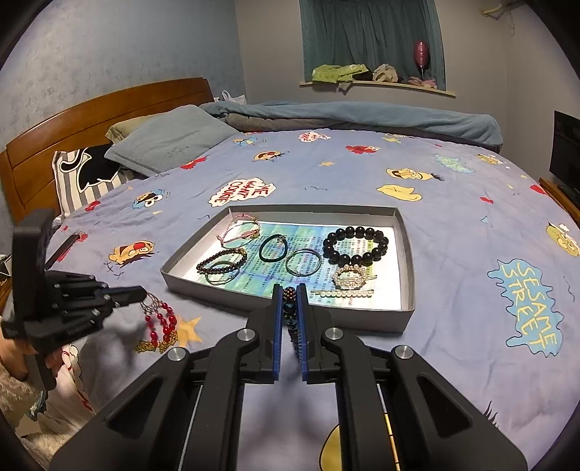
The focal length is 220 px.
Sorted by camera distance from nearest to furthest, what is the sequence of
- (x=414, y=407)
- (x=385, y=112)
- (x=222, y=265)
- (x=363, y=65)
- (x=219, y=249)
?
(x=414, y=407), (x=222, y=265), (x=219, y=249), (x=385, y=112), (x=363, y=65)

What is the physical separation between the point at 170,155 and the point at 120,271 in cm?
68.1

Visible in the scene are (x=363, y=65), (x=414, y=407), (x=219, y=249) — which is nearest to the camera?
(x=414, y=407)

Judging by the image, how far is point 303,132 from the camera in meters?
1.028

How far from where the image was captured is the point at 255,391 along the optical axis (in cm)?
15.9

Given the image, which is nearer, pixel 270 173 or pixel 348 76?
pixel 270 173

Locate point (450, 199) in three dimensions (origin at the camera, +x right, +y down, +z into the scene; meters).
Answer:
(0.344, -0.081, 0.375)

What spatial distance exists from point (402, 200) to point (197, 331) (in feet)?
1.343

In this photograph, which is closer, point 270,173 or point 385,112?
point 270,173

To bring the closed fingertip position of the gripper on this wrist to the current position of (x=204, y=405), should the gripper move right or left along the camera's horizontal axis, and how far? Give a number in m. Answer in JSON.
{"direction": "left", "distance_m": 0.024}

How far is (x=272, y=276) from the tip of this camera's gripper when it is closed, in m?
0.147

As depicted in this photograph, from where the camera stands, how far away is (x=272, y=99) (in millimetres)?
2157

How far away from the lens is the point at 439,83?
1.416 meters

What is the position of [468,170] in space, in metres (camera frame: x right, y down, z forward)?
(0.568, -0.212, 0.503)

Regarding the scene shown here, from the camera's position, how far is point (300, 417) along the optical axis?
134mm

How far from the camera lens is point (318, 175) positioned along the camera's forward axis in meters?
0.554

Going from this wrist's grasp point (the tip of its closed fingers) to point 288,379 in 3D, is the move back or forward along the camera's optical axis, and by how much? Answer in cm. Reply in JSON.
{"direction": "forward", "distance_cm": 3.4}

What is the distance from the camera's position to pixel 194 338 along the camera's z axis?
0.211 metres

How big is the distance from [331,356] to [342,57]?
9.992 feet

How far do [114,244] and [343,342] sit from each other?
20.71 inches

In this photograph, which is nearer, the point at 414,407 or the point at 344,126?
the point at 414,407

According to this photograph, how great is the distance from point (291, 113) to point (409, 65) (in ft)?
6.843

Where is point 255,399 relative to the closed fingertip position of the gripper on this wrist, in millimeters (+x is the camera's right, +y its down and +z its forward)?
(-29, 102, 24)

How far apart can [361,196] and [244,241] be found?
9.51 inches

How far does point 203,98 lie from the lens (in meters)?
1.511

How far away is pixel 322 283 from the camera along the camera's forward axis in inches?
9.93

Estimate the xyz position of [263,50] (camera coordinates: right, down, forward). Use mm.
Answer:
(-258, -2050, 1803)
